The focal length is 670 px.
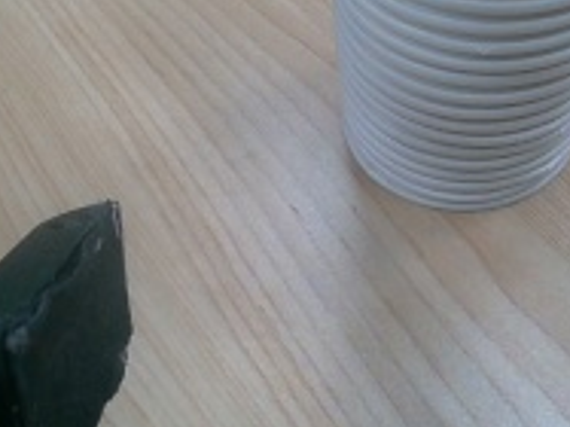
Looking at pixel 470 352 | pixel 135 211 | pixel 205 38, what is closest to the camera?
pixel 470 352

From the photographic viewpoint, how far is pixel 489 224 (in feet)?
0.609

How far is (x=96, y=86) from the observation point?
231 mm

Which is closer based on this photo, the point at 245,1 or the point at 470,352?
the point at 470,352

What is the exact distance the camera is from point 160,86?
227mm

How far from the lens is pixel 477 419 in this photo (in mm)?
160

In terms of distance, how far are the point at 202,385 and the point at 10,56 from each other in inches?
5.79

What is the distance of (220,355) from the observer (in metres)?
0.177

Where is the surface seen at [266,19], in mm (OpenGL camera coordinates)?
(-6, 69, -237)

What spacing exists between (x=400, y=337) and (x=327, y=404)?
2.6 centimetres

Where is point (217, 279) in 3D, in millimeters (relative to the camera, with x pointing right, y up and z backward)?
(-19, -18, -188)

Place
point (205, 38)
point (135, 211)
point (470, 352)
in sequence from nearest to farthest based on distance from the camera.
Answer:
1. point (470, 352)
2. point (135, 211)
3. point (205, 38)

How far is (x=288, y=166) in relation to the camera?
0.670ft

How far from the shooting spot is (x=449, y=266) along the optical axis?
18.1 cm

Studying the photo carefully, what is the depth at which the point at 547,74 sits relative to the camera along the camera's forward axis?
0.467 ft

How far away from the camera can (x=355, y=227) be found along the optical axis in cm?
19.1

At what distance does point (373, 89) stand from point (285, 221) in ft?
0.166

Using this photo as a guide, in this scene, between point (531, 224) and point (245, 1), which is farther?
point (245, 1)

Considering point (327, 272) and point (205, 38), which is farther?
point (205, 38)

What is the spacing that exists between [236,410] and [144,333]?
3.4 centimetres

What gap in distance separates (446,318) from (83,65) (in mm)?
153

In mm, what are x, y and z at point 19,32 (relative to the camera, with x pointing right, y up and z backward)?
(-99, 68, -249)
